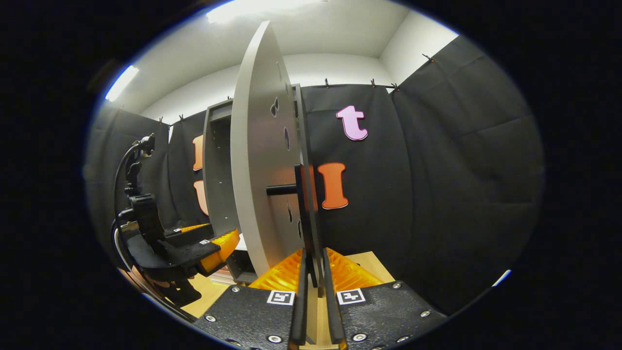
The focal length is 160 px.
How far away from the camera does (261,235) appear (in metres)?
0.13

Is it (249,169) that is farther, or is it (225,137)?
(225,137)

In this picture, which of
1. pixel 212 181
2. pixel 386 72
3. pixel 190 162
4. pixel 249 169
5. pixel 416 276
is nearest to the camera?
pixel 249 169

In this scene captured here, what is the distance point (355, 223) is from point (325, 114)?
0.88 metres

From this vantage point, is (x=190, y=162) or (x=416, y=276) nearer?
(x=416, y=276)

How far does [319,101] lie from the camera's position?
1008mm

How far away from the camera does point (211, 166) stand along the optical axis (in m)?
0.54

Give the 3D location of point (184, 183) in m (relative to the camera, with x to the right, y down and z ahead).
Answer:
(-1.127, 0.053, 1.038)

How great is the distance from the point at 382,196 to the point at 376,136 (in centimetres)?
47.1

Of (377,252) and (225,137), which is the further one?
(377,252)

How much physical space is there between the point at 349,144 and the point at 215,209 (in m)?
0.89

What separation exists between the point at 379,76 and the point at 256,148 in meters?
1.95

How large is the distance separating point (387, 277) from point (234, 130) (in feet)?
2.84

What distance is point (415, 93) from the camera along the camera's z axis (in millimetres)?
762

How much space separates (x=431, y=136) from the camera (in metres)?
0.74

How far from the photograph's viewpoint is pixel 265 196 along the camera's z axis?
0.16m

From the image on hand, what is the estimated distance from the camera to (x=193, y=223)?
3.387ft

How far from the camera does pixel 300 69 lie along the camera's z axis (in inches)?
52.14

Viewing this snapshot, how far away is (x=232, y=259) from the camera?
1.784 feet

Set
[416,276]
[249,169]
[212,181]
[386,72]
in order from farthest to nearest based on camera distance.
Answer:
[386,72] → [416,276] → [212,181] → [249,169]

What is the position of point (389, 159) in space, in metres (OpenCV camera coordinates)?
(0.542, -0.149, 0.966)

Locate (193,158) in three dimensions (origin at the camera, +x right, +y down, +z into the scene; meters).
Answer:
(-1.017, -0.196, 1.043)

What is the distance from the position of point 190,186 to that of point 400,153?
1.71 meters
